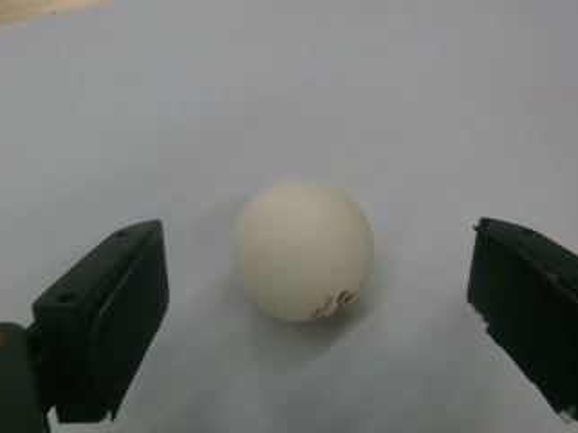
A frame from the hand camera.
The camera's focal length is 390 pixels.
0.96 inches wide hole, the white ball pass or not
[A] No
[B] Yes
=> A
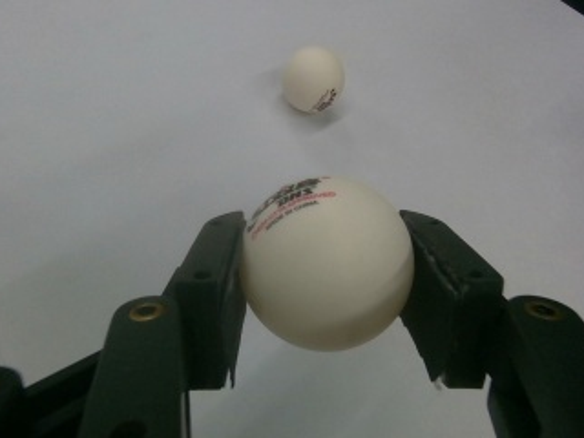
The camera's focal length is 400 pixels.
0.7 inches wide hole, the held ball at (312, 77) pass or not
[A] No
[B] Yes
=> A
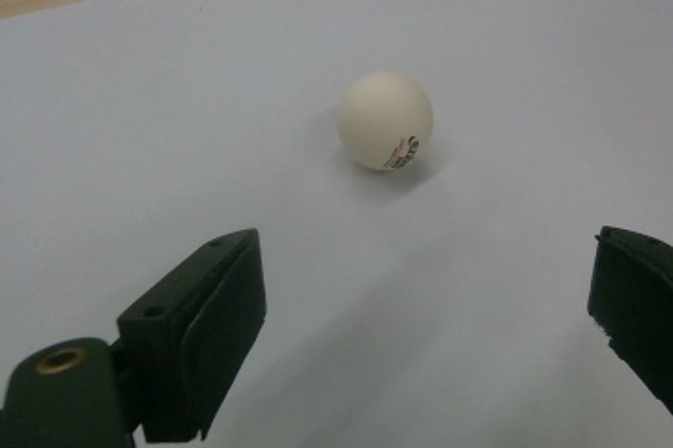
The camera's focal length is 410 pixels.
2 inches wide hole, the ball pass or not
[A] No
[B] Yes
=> B
